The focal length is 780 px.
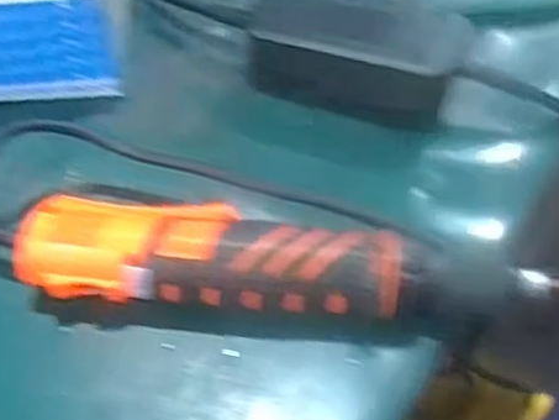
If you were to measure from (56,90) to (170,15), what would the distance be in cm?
9.9

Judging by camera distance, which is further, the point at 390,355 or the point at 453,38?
the point at 453,38

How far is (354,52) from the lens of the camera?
1.463ft

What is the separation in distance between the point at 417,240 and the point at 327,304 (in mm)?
49

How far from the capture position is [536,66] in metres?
0.499

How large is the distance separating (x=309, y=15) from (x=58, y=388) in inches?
9.83

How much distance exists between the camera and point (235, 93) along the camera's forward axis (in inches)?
18.43

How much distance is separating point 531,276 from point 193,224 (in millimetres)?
153

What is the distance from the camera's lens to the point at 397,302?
0.350 metres

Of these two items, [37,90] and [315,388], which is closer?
[315,388]

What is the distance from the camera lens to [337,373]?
0.364m

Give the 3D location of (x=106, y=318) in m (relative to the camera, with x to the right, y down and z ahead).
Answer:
(-0.085, 0.053, 0.375)

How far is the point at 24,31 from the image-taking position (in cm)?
42.3

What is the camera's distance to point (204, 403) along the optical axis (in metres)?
0.368

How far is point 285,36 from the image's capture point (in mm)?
454

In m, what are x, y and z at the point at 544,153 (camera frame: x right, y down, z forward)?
(0.141, -0.029, 0.439)

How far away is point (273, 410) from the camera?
14.24 inches

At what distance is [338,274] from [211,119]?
0.478 feet

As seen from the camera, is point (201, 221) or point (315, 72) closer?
point (201, 221)

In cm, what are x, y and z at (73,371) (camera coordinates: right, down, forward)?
(-10.2, 7.9, 37.2)

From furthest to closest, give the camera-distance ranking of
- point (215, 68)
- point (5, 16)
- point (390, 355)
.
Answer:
point (215, 68) > point (5, 16) > point (390, 355)

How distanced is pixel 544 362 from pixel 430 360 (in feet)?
1.670

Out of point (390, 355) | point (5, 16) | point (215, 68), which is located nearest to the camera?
point (390, 355)
